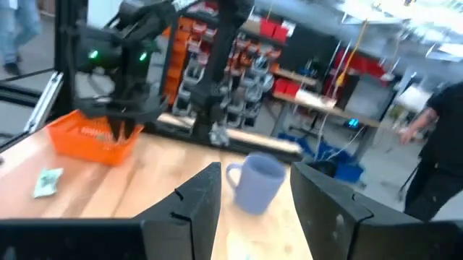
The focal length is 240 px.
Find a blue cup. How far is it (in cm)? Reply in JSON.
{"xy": [256, 188], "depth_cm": 44.6}
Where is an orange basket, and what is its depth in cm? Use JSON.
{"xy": [82, 140], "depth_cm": 43.3}
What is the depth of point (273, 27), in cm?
208.3
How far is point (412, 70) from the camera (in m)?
4.609
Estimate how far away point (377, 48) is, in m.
4.665
